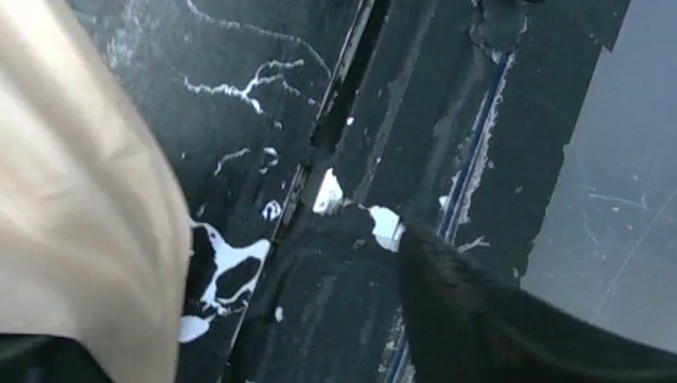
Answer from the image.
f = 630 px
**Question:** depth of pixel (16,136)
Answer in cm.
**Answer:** 15.0 centimeters

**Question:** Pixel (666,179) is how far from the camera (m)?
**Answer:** 0.345 meters

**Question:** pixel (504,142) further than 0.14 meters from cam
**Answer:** Yes

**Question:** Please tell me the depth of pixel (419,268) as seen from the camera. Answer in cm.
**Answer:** 12.3 centimeters

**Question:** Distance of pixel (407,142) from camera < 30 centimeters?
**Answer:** Yes

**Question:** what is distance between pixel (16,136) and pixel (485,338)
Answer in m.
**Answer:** 0.125 meters

